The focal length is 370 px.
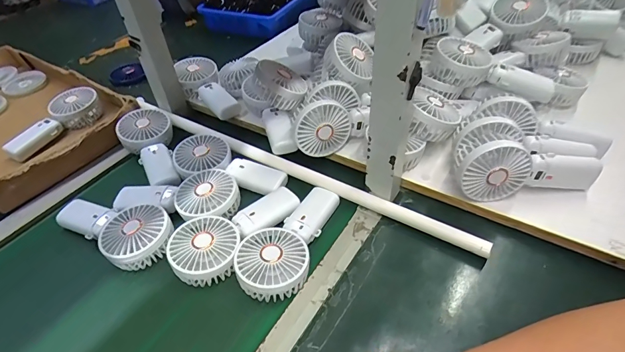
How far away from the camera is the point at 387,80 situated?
0.382m

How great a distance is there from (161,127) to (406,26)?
464 mm

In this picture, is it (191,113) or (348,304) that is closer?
(348,304)

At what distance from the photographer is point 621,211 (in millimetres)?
469

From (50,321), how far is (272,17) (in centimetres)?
74.4

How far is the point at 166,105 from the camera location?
26.81 inches

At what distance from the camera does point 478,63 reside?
1.842 ft

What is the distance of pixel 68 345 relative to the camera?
42.3 centimetres

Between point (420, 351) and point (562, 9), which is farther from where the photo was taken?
point (562, 9)

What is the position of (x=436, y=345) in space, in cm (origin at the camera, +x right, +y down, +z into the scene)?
(13.0, 17.8, 39.0)

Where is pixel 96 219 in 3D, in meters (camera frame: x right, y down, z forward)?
(-0.297, 0.060, 0.511)

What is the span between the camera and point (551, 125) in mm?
525

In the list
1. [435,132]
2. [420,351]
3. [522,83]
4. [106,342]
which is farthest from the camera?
[522,83]

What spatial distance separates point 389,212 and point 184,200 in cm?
28.4

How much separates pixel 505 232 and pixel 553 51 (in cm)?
35.0

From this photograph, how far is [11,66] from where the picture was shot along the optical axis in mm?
852

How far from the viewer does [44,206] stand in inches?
22.51

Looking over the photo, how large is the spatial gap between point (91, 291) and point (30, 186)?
21.5 centimetres

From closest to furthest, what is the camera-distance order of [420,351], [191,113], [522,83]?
[420,351] < [522,83] < [191,113]

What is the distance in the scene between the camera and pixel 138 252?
459 mm

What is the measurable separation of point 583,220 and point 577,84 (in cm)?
27.5

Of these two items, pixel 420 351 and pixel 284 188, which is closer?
pixel 420 351

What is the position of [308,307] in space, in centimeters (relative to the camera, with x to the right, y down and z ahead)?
(-0.5, 15.2, 43.0)
